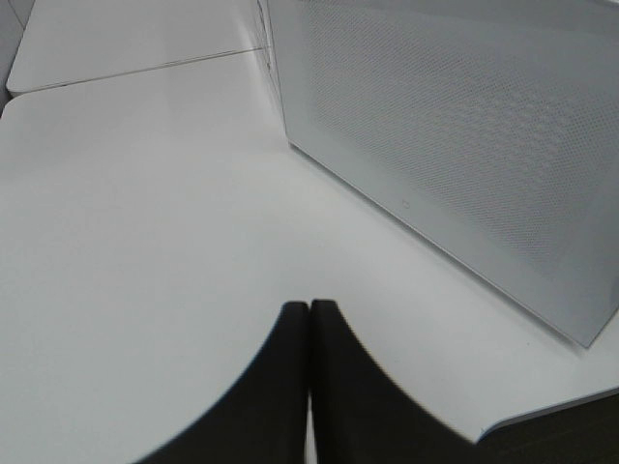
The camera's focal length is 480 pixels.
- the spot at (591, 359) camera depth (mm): 362
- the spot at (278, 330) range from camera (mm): 100
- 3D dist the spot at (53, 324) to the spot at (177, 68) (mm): 410
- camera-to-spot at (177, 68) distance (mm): 693
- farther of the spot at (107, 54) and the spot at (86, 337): spot at (107, 54)
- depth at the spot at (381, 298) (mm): 411
